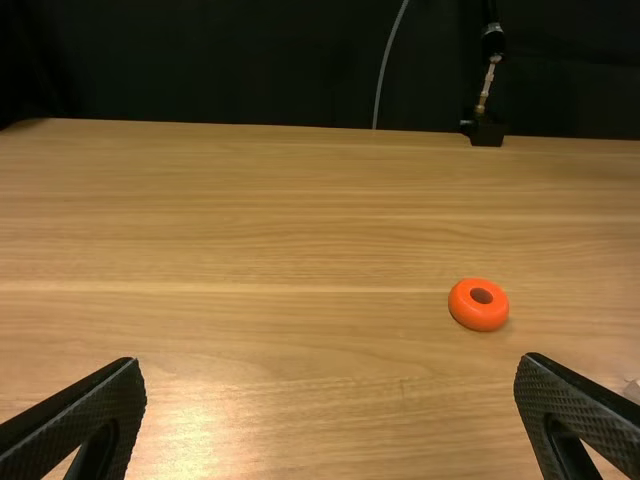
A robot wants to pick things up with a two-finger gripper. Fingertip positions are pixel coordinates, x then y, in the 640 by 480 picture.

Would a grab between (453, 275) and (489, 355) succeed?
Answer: Yes

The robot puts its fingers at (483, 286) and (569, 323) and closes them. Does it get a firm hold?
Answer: No

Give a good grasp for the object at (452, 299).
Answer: [[434, 293], [519, 330]]

